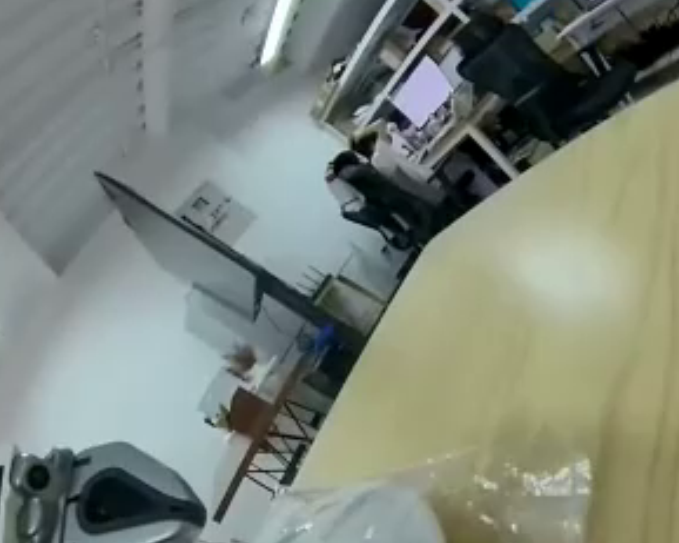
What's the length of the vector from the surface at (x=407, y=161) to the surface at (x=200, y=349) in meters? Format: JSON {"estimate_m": 2.195}
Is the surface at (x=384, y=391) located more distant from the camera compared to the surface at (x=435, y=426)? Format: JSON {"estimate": true}
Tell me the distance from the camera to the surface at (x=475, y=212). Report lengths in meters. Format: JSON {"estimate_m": 0.480}
